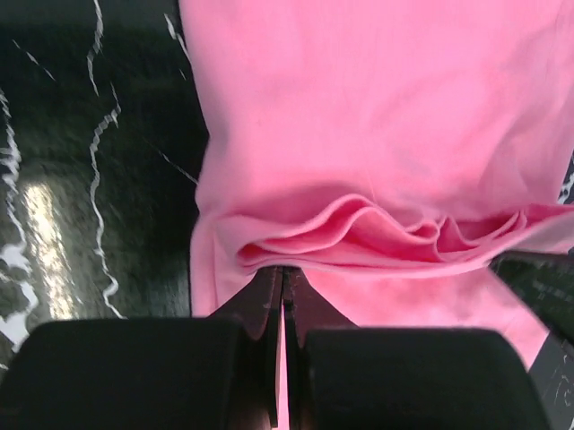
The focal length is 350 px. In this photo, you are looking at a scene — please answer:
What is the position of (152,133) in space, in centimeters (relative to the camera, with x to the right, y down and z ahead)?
(-5.3, -3.3, 13.5)

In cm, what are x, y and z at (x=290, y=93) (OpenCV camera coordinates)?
(0.1, -4.9, 13.8)

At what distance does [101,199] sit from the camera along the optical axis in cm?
13.5

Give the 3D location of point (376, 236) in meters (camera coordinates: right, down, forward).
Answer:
(0.041, 0.008, 0.162)

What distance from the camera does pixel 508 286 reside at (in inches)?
6.73

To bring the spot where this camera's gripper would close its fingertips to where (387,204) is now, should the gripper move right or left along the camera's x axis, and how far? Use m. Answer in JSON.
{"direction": "right", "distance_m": 0.049}

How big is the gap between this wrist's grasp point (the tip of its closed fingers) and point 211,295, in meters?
0.035

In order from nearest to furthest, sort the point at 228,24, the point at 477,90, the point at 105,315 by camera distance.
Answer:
the point at 228,24 → the point at 105,315 → the point at 477,90

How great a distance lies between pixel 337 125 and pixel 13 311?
15.0cm

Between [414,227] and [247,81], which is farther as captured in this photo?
[414,227]

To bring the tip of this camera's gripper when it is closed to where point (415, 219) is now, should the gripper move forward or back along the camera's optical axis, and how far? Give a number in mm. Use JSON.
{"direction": "forward", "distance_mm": 21}

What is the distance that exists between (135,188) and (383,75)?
0.380 feet

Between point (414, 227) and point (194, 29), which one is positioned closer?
point (194, 29)

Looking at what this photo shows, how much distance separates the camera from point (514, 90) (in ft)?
0.595

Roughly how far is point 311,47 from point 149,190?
8.7cm

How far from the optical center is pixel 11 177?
12.3 cm

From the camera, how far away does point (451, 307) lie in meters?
0.199

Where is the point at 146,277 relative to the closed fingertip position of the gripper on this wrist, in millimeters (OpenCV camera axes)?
(-59, 6, 1)

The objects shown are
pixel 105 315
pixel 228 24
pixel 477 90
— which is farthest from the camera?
pixel 477 90

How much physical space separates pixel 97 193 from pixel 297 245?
0.266ft

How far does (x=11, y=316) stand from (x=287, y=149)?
12.7cm

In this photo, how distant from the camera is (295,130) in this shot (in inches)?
5.59

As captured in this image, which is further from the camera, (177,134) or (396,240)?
(396,240)

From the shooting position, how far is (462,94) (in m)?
0.171

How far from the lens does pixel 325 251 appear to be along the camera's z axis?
0.510ft

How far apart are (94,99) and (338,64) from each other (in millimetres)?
95

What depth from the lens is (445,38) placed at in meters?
0.161
